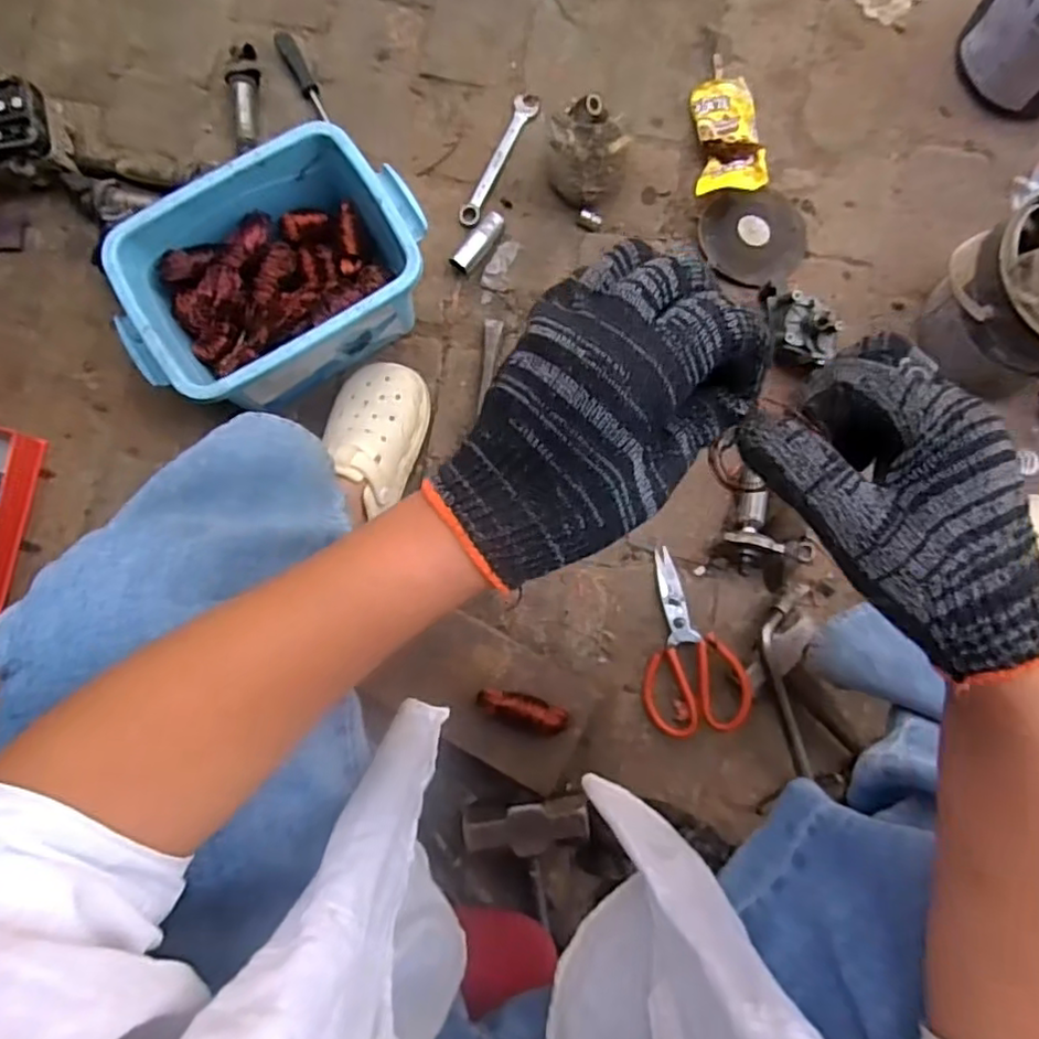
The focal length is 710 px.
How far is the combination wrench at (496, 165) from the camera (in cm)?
83.8
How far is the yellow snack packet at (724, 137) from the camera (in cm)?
81.2
